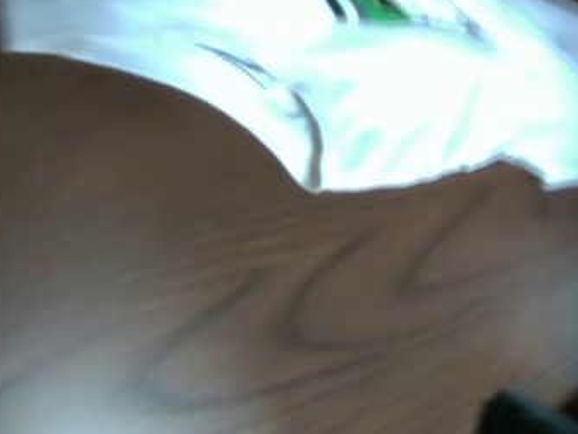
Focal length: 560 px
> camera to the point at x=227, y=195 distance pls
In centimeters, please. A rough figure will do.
33 cm
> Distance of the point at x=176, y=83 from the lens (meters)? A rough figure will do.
0.31 m
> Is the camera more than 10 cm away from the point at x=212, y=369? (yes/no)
Yes
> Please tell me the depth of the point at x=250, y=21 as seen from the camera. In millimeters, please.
331 mm
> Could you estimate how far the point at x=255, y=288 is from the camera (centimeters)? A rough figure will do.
34 cm
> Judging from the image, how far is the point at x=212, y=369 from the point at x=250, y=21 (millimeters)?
207 mm
